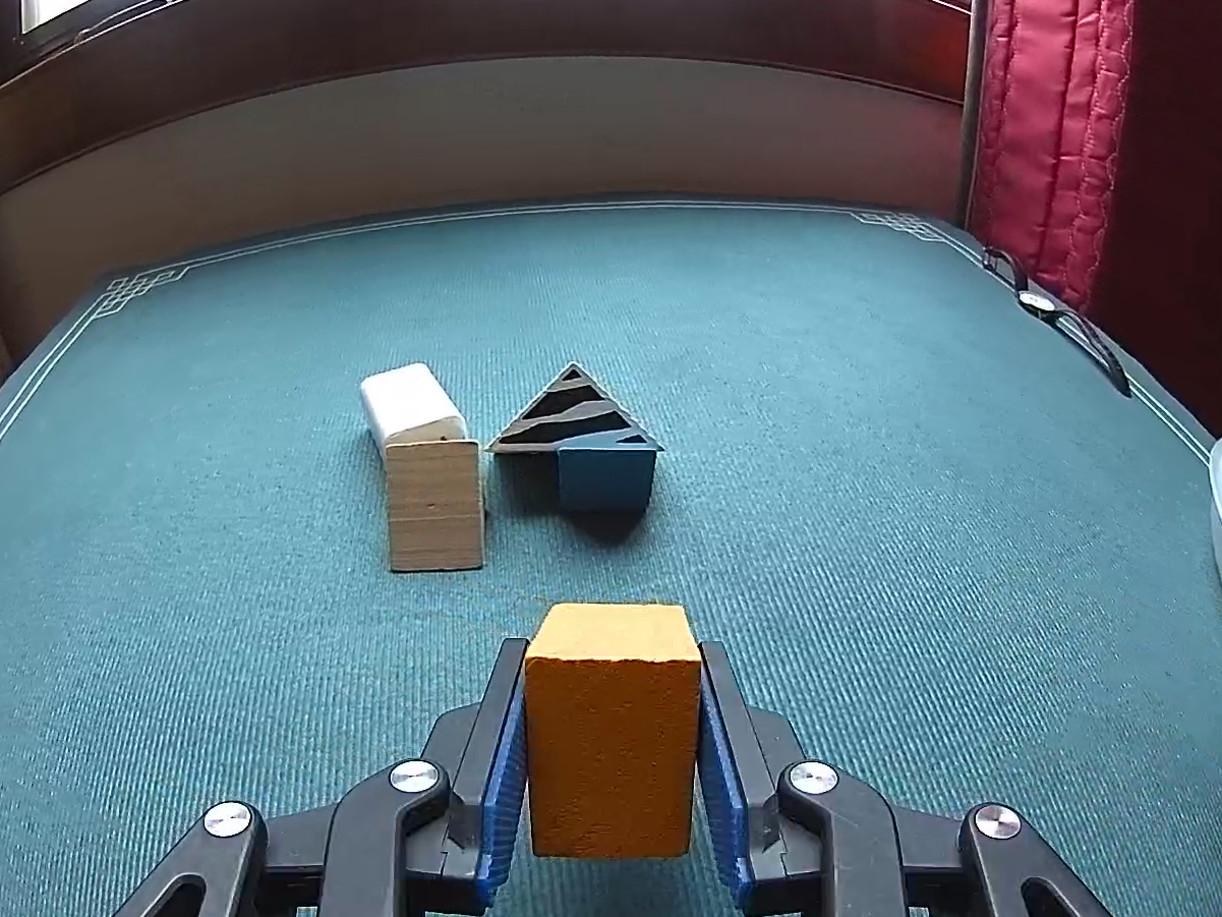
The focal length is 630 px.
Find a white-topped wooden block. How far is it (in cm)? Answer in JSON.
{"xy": [406, 404], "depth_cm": 21.0}
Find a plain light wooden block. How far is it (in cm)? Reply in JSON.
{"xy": [434, 486], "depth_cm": 18.4}
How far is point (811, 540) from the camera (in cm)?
19.7
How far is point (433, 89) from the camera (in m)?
0.414
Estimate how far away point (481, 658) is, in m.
0.162
